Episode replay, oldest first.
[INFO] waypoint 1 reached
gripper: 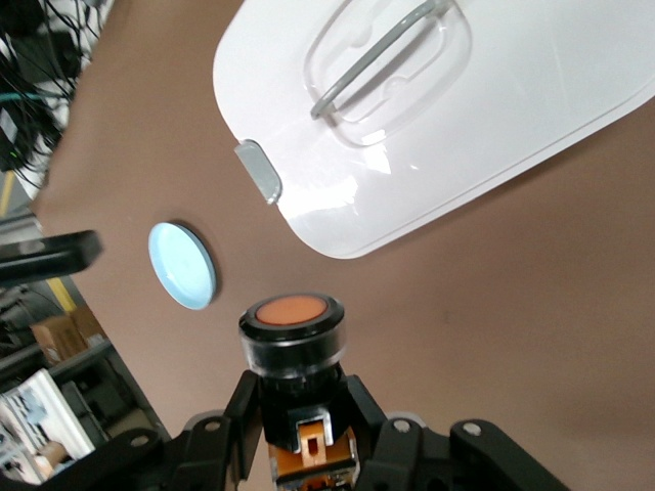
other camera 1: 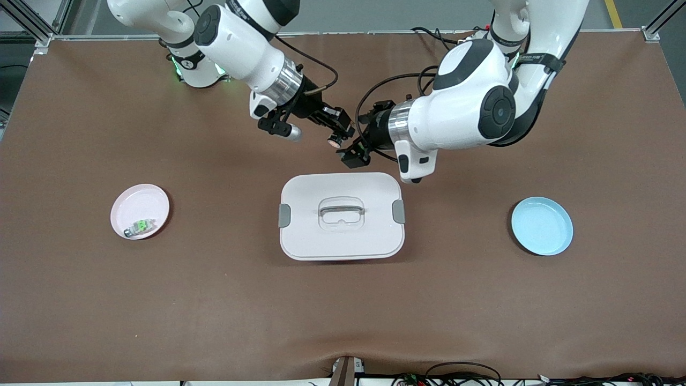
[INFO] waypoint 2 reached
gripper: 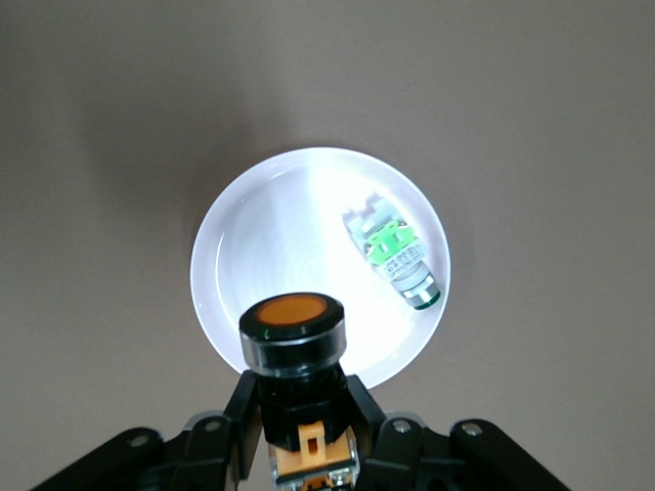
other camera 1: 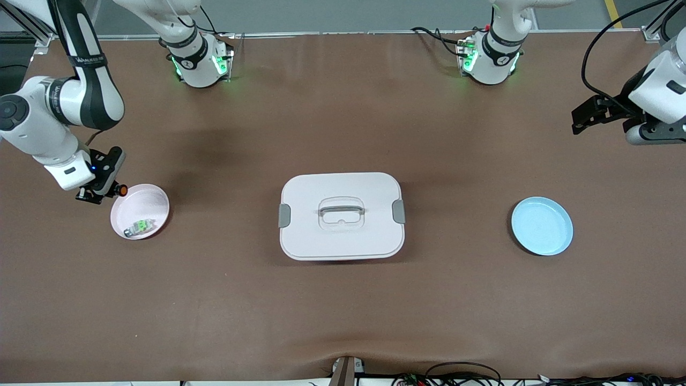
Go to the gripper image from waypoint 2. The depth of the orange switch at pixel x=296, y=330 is 0.124 m.
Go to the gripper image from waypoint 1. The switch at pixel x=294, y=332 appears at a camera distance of 0.126 m.
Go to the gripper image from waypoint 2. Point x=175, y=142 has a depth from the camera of 0.270 m.
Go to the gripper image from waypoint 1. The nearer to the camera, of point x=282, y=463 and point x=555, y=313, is point x=282, y=463.
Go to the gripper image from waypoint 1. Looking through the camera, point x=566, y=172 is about 0.379 m away.
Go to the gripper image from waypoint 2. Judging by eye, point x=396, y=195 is 0.280 m from the camera.
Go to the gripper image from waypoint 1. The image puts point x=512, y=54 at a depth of 0.242 m.
